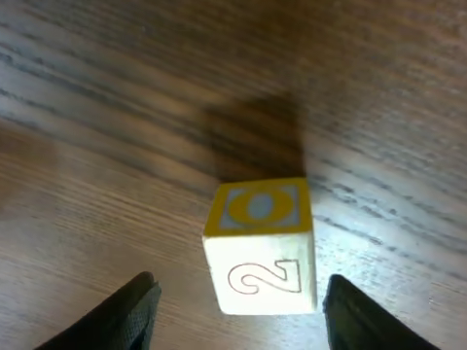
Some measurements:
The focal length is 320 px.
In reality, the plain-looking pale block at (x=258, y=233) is 29 millimeters wide.
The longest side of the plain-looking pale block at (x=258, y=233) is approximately 41 millimeters.
